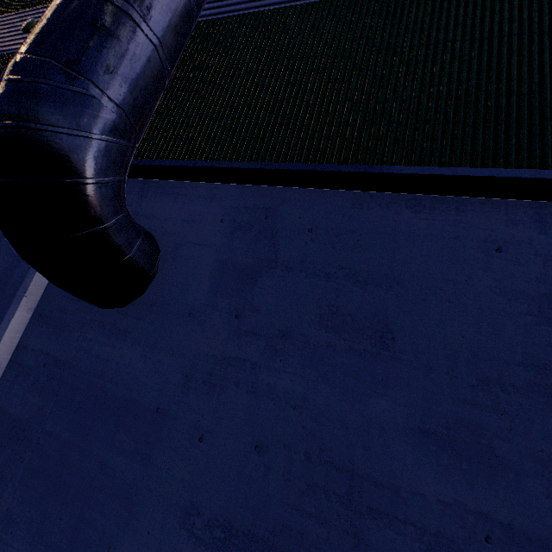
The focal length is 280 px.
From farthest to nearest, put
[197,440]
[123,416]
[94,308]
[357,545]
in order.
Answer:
1. [94,308]
2. [123,416]
3. [197,440]
4. [357,545]

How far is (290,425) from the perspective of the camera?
2.14 meters

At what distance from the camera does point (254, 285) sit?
2.61 metres

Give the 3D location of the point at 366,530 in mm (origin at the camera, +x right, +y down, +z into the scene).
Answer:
(598, 1669, 1813)

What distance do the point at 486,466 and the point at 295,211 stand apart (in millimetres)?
2408

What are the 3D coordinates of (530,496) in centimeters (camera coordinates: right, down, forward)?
(154, 133, 167)

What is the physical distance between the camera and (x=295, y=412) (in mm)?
2158

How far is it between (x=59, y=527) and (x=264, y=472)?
1.88 meters

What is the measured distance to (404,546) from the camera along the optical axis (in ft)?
5.71

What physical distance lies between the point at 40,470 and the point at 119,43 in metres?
3.81

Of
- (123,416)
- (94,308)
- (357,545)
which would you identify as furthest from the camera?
(94,308)

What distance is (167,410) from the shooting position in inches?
95.7

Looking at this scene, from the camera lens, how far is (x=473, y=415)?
1867 millimetres

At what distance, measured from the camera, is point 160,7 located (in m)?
2.51

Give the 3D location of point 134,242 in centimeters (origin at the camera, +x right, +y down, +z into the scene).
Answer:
(-136, -32, 266)

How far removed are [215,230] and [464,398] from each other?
8.47 ft

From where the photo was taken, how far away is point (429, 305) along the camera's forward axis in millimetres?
2162

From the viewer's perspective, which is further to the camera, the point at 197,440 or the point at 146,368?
the point at 146,368

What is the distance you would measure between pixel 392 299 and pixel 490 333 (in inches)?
27.0

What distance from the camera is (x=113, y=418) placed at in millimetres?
2537

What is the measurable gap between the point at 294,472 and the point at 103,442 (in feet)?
5.77

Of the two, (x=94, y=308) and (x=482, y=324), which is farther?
(x=94, y=308)
